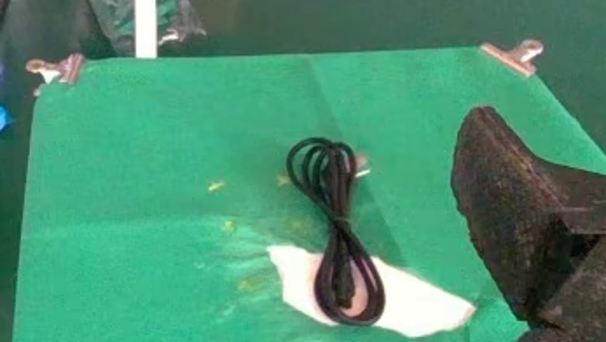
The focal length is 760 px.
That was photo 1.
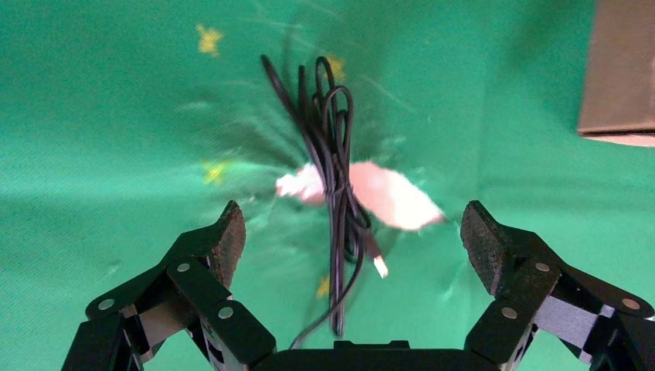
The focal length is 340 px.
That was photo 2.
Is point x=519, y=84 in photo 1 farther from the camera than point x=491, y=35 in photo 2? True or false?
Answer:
true
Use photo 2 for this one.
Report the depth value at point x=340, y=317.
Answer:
0.201 m
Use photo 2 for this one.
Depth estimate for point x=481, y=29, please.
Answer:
0.205 m
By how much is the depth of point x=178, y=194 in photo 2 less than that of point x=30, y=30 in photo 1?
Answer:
2.022 m
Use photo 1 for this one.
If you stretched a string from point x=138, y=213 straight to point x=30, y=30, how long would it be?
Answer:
1.697 m
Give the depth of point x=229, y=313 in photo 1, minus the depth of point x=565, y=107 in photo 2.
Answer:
0.422 m
